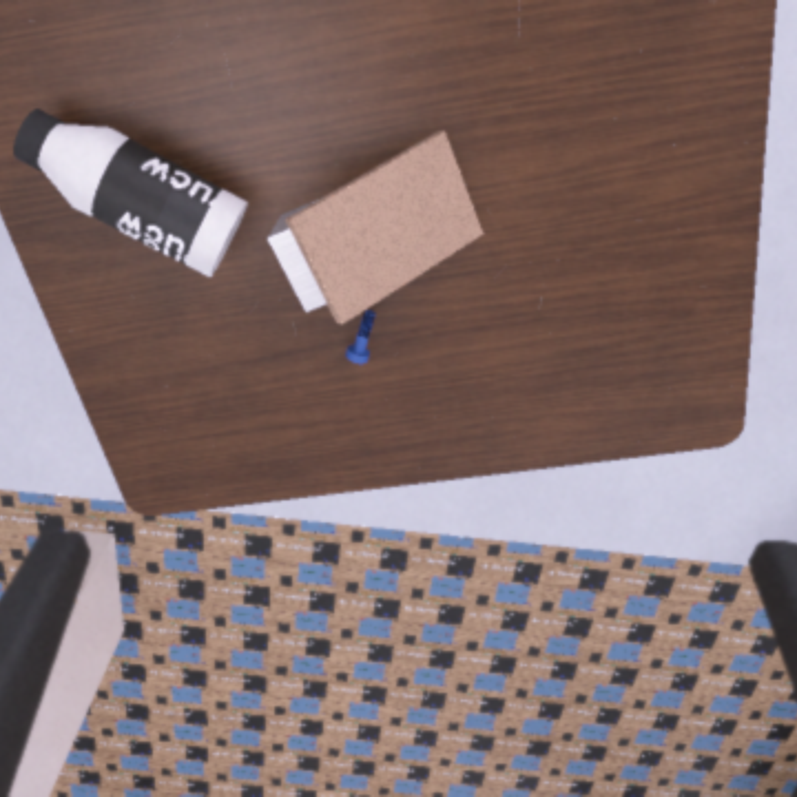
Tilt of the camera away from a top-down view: 30°
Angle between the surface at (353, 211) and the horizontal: 33°
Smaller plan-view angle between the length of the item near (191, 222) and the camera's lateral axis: 30°
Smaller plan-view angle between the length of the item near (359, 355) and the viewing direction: 14°
